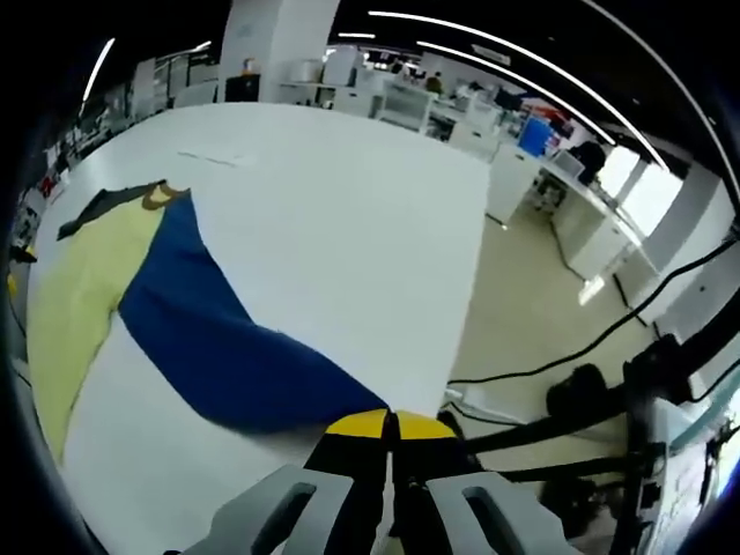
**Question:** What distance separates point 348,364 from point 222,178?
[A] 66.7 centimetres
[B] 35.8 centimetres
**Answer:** B

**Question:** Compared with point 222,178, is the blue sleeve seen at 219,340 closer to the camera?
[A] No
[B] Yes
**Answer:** B

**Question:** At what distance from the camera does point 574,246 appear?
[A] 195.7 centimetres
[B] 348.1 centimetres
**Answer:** A

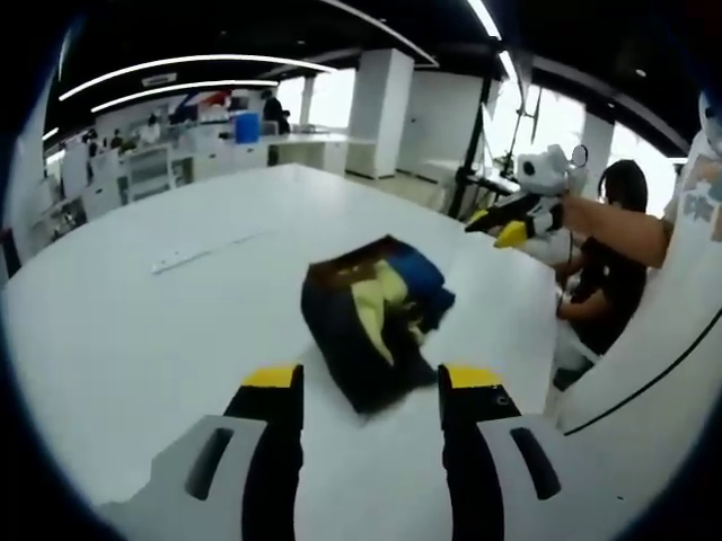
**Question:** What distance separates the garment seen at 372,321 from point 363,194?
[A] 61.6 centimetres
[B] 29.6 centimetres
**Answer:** A

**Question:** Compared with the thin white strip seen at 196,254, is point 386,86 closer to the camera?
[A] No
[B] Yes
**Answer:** A

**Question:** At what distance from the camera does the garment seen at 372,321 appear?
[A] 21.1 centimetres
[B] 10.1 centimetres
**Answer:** A

